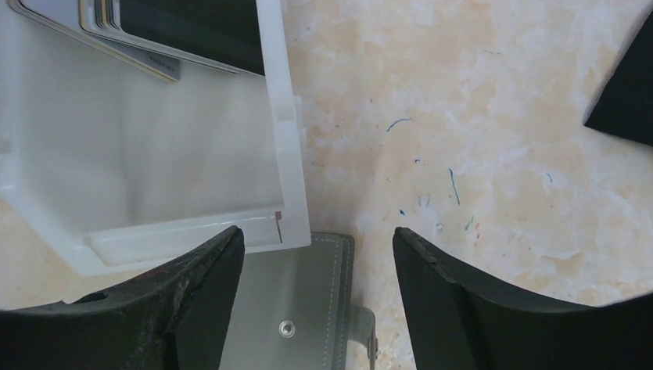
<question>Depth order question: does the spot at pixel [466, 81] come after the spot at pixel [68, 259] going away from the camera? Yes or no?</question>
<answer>yes</answer>
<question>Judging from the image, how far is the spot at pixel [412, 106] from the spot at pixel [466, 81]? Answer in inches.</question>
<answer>around 1.7 in</answer>
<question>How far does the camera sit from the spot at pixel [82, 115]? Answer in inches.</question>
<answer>around 6.8 in</answer>
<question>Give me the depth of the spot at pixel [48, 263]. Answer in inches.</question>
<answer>around 8.0 in</answer>
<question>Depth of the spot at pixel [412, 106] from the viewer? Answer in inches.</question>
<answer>around 8.9 in</answer>
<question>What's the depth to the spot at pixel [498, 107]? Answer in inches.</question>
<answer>around 9.0 in</answer>
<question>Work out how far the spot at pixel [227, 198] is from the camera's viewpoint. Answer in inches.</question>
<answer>around 8.4 in</answer>
